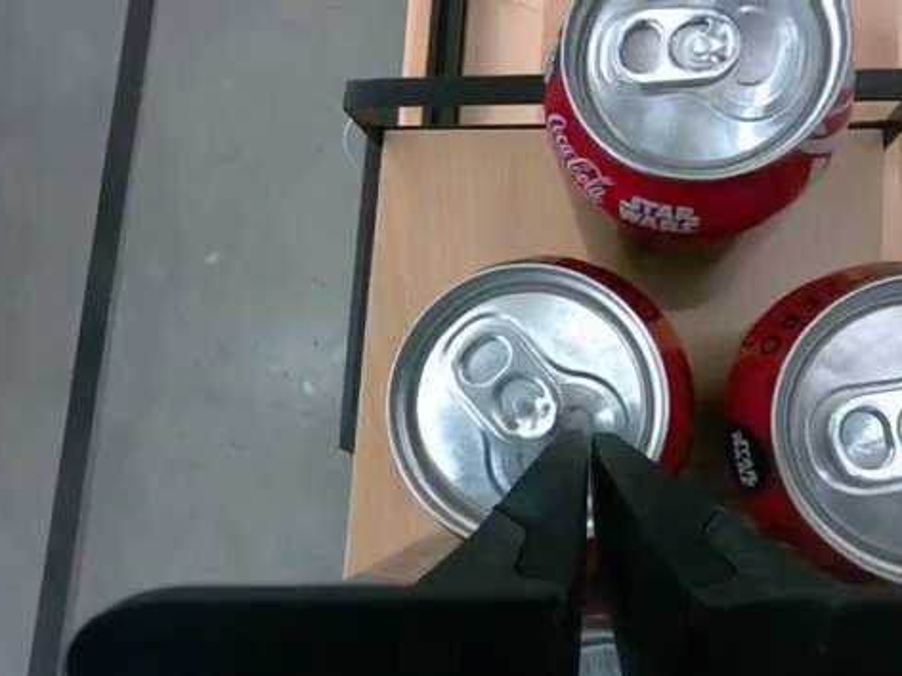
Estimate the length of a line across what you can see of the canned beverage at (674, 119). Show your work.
Real span ≈ 5.9 cm
Endpoints: (545, 119), (849, 119)
Span in the image = 849 − 545 = 304 px
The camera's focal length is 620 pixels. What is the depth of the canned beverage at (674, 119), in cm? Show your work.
Depth = focal length × real span / span in the image = 620 × 5.9 / 304 = 12.0 cm
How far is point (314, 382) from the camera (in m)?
1.292
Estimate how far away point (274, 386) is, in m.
1.309
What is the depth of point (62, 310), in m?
1.431
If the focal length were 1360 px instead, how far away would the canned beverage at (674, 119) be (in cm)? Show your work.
Depth = focal length × real span / span in the image = 1360 × 5.9 / 304 = 26.4 cm
